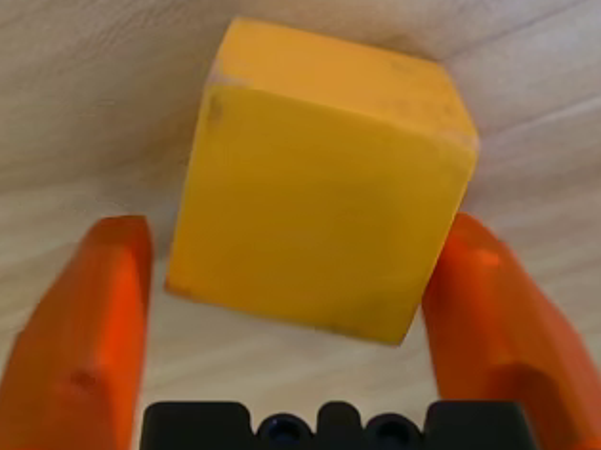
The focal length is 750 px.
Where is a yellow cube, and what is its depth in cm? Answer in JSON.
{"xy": [336, 147], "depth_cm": 10.8}
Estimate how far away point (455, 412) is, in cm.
8.2
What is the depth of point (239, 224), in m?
0.114
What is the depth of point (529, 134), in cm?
14.6
